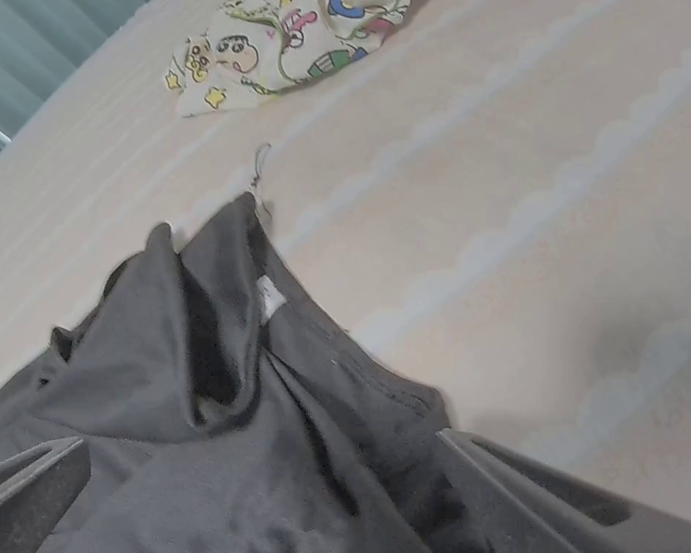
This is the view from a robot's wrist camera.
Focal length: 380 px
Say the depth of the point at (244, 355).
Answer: 6.6 inches.
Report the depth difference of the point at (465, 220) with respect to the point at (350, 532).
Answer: 2.0 inches.
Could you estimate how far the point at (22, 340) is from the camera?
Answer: 11.0 inches.
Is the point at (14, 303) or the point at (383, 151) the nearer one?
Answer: The point at (383, 151).
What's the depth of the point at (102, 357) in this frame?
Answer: 7.1 inches.
